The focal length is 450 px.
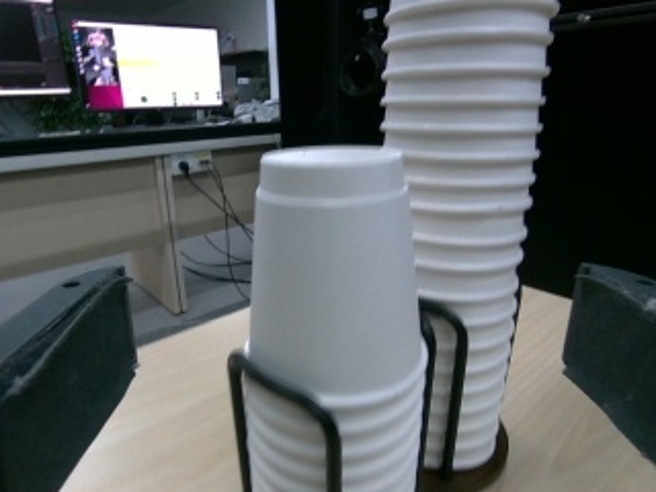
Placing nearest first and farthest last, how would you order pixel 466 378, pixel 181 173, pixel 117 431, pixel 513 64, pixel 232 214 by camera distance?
pixel 513 64 → pixel 466 378 → pixel 117 431 → pixel 181 173 → pixel 232 214

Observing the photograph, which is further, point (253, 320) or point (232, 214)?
point (232, 214)

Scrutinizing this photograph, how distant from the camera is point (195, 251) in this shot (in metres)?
2.15

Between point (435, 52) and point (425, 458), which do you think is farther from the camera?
point (425, 458)

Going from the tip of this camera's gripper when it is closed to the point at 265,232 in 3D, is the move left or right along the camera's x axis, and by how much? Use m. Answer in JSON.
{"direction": "left", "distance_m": 0.031}

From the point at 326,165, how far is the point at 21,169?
1331 millimetres

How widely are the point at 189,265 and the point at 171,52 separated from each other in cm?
93.3

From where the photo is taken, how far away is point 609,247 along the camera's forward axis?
1064 millimetres

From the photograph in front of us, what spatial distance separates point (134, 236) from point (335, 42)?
95.0cm

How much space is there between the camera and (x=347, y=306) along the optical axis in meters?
0.17

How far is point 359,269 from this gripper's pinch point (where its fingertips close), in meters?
0.05

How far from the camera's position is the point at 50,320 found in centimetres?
6.7

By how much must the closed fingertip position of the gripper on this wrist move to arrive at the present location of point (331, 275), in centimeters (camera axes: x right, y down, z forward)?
(-0.5, 0.4, 5.3)

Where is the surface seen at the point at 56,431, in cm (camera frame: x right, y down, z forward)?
(-4.1, 2.8, 6.5)

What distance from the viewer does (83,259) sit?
1461 mm

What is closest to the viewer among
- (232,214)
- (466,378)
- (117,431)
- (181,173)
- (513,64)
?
(513,64)

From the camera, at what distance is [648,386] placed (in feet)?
0.24

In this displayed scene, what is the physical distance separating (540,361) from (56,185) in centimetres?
143.0

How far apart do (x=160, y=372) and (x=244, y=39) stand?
5.11 metres

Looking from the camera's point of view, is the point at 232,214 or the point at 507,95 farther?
the point at 232,214

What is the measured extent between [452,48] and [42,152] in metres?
1.05

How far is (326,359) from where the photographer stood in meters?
0.17

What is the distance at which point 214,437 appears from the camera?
326 mm

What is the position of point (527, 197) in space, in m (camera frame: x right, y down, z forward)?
(0.107, -0.026, 0.242)

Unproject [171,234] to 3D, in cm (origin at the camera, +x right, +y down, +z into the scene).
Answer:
(-59.3, -4.2, 165.9)

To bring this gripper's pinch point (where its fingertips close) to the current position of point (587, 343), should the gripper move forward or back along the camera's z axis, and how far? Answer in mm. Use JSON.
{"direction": "back", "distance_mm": 26}

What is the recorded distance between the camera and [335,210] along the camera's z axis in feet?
0.53
